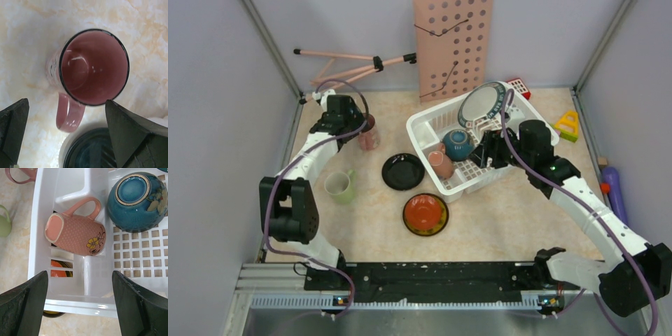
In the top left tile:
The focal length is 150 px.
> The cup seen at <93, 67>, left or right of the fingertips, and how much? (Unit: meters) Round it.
0.05 meters to the right
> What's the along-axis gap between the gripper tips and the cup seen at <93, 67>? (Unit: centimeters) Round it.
11 centimeters
